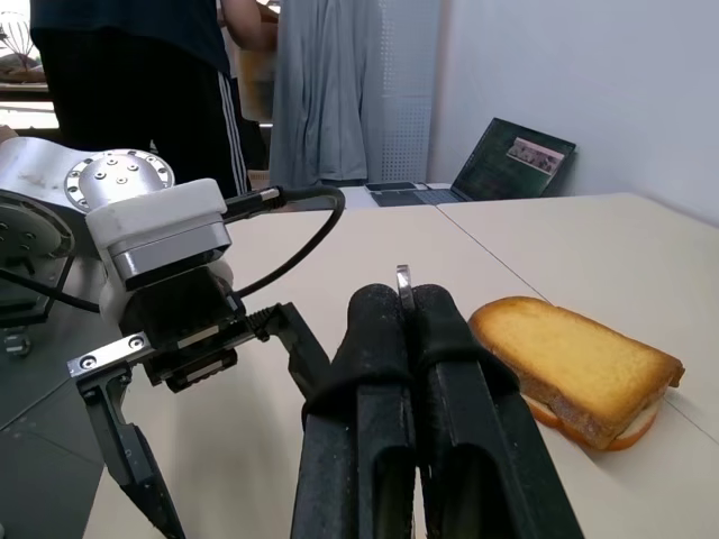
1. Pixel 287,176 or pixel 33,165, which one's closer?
pixel 33,165
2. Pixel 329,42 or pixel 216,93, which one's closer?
pixel 216,93
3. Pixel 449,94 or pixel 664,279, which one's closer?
pixel 664,279
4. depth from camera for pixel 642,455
27.9 cm
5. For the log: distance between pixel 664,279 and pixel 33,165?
57.8 cm
